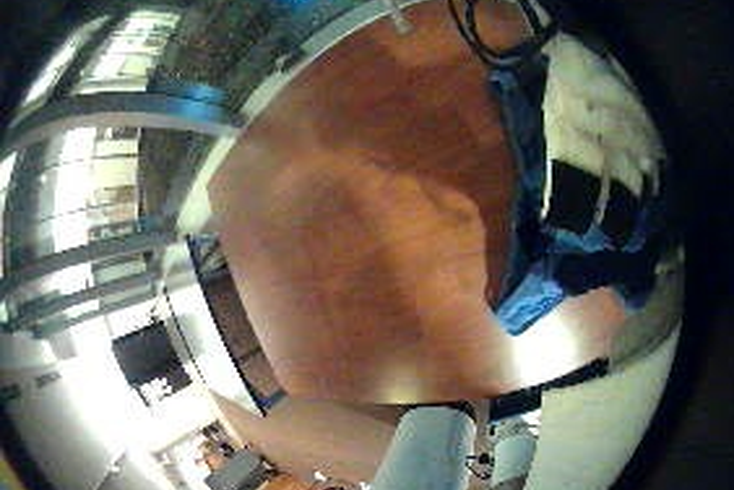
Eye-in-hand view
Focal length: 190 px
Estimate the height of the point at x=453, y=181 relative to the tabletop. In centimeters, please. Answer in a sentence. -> Relative to the tabletop, the height of the point at x=453, y=181 is 0.0 centimetres.
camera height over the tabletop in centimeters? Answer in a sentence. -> The camera is 24.5 centimetres above the tabletop.
